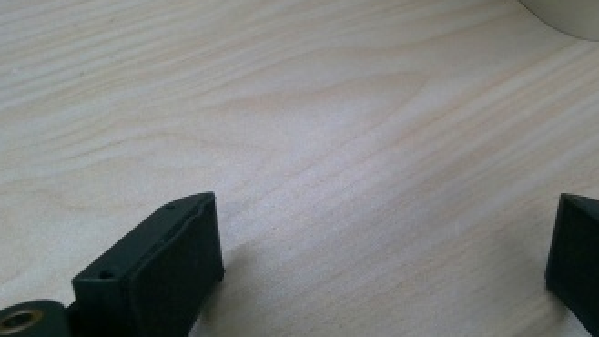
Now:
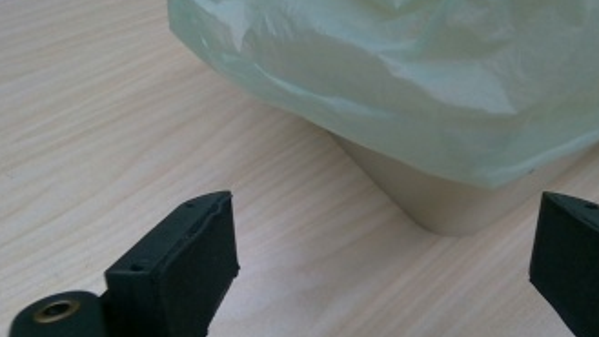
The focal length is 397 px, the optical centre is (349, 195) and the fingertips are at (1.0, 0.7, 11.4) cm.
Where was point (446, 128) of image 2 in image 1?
out of view
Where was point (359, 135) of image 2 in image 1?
out of view
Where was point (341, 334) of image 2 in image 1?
[433, 125]
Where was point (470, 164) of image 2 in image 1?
out of view
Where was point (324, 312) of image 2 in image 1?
[414, 98]
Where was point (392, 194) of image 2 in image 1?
out of view
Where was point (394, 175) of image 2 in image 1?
out of view
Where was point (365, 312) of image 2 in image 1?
[468, 106]
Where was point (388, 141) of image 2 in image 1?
out of view
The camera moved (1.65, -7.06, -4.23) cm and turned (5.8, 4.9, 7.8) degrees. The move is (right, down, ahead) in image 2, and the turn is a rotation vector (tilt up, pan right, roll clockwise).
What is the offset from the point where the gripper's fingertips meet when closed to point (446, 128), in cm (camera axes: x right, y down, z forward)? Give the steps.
In image 1: out of view, so can't triangulate
Depth ≈ 13.3 cm
Right of the camera = (x - centre x) · depth / focal length = (446 - 349) · 13.3 / 397 = 3.2 cm
Down from the camera = (y - centre y) · depth / focal length = (128 - 195) · 13.3 / 397 = -2.2 cm
From the fingertips = (right, down, depth) - fingertips = (3.2, -2.2, 13.3) - (1.0, 0.7, 11.4) = (2.2, -2.9, 1.9) cm
Would closing now pinch that exact spot? no
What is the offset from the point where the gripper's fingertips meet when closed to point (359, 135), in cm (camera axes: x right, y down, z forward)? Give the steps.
In image 1: out of view, so can't triangulate
Depth ≈ 14.3 cm
Right of the camera = (x - centre x) · depth / focal length = (359 - 349) · 14.3 / 397 = 0.4 cm
Down from the camera = (y - centre y) · depth / focal length = (135 - 195) · 14.3 / 397 = -2.2 cm
From the fingertips = (right, down, depth) - fingertips = (0.4, -2.2, 14.3) - (1.0, 0.7, 11.4) = (-0.6, -2.9, 2.9) cm
Would closing now pinch that exact spot? no
